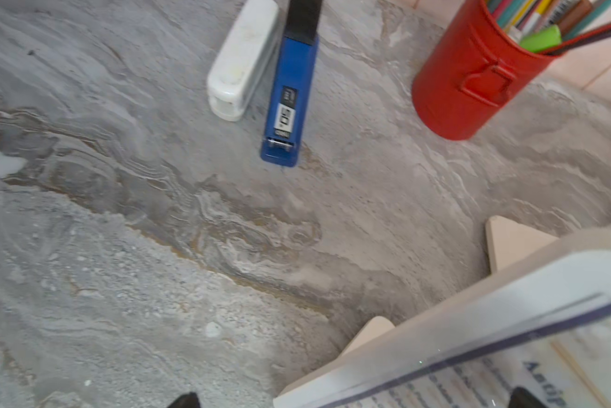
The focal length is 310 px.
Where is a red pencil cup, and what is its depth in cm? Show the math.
Pixel: (479, 69)
Opposite edges: (448, 27), (512, 97)
Span in pixels = sqrt((512 - 448)**2 + (97 - 27)**2) = 95 px
Real span ~ 8.0 cm
Depth = focal length * real span / span in pixels = 310 * 8.0 / 95 = 26.1 cm
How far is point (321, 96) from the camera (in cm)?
30.7
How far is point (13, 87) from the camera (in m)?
0.23
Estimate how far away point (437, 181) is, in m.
0.32
